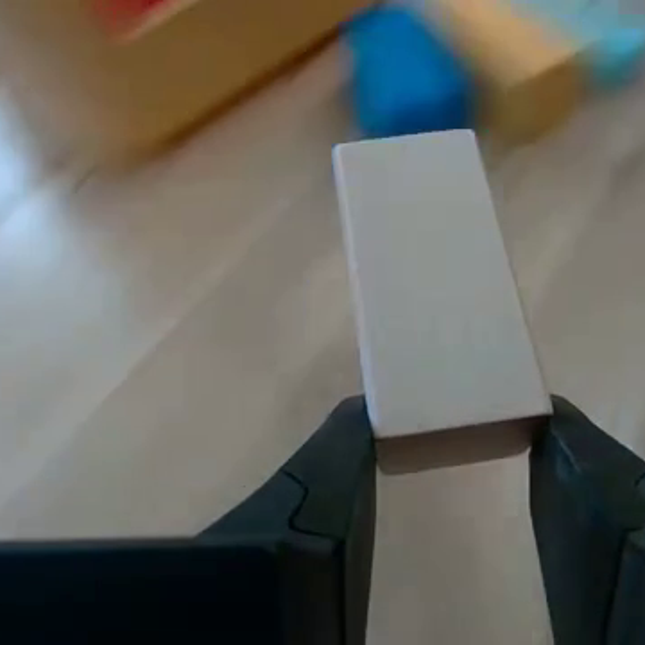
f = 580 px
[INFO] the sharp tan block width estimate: 1.1 inches
